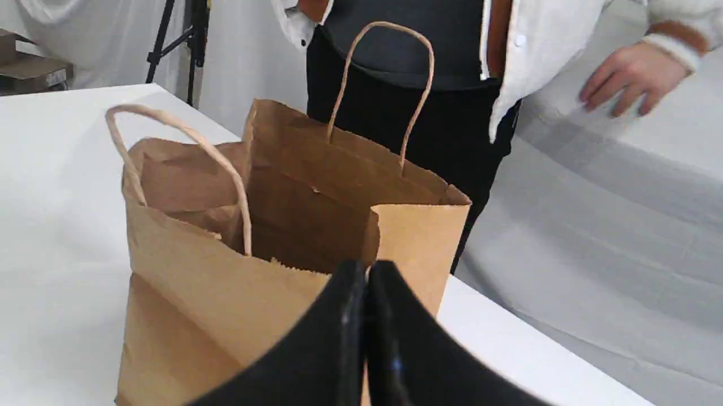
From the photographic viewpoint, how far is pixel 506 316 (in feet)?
2.180

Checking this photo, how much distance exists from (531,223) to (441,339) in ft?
2.935

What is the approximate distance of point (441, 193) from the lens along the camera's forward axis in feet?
1.267

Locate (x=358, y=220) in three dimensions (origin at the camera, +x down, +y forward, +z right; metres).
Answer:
(0.040, 0.433, -0.006)

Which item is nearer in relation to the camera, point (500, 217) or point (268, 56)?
point (500, 217)

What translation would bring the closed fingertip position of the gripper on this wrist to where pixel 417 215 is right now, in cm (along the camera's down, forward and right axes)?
(-0.4, 19.5, 3.1)

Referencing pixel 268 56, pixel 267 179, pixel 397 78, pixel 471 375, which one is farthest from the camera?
pixel 268 56

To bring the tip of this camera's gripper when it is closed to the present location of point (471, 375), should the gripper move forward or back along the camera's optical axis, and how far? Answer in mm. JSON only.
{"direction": "back", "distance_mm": 52}

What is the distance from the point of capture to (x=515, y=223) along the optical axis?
94.2 cm

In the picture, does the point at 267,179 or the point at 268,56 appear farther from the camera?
the point at 268,56

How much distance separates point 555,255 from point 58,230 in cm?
77.3

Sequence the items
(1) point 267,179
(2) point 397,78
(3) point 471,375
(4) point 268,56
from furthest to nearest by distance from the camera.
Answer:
(4) point 268,56
(2) point 397,78
(1) point 267,179
(3) point 471,375

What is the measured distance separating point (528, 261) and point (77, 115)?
84.2 centimetres

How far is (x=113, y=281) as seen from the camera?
0.562 metres

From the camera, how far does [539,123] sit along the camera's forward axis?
86.6 centimetres

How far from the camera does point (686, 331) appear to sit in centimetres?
83.7

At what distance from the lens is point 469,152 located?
754 mm

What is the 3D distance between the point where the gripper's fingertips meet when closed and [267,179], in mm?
352

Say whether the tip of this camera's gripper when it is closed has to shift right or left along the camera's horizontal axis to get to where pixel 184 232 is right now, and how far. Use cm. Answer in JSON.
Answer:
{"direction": "left", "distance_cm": 9.4}

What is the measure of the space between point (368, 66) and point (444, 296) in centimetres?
32.8

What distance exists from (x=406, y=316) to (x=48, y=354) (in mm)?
498

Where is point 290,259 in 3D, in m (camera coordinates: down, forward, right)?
(0.081, 0.483, -0.072)

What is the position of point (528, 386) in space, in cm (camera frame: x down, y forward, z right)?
(23.3, 56.3, 17.7)

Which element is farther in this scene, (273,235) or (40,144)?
(40,144)

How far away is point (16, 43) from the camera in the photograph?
5.916 feet

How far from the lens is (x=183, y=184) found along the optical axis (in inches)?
14.13

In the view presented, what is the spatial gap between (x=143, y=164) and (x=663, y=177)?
2.476 ft
